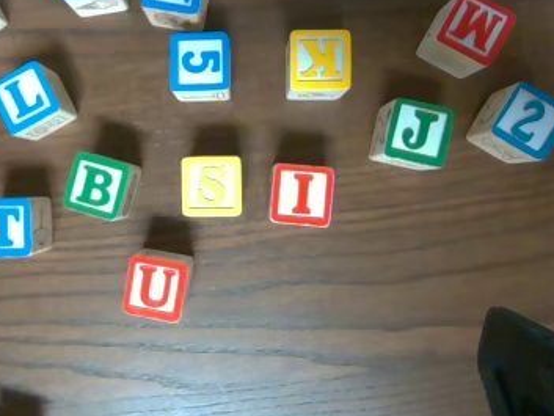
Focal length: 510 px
Prompt: Counting the red-framed cube located at 300,182 and the yellow block located at 209,171, how many lie further right in the image than the yellow block located at 209,171: none or one?
Response: one

Prompt: In this photo, which way should my eyes move to go from the red-framed cube located at 300,182 to the yellow block located at 209,171, left or right?
Response: left

